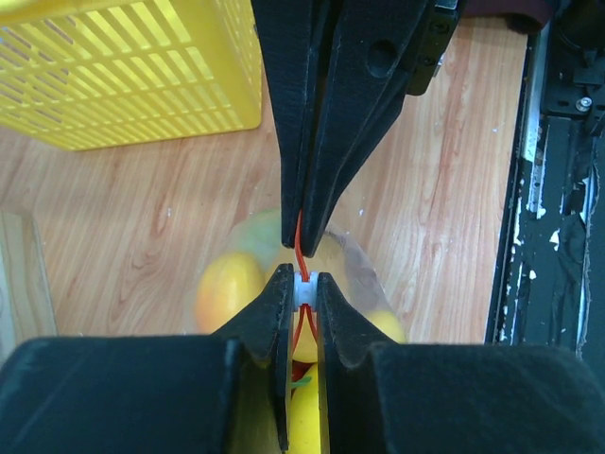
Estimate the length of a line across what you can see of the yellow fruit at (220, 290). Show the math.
True span: about 5.5 cm
Endpoints: (195, 312), (255, 261)
Apparent span = sqrt((255 - 195)^2 + (312 - 261)^2) = 79 px
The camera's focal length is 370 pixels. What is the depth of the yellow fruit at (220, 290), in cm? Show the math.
Depth = focal length * true span / apparent span = 370 * 5.5 / 79 = 25.8 cm
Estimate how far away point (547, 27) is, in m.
0.398
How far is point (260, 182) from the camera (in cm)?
41.5
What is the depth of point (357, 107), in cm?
10.9
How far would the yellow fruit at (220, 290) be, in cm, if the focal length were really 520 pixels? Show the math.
Depth = focal length * true span / apparent span = 520 * 5.5 / 79 = 36.2 cm
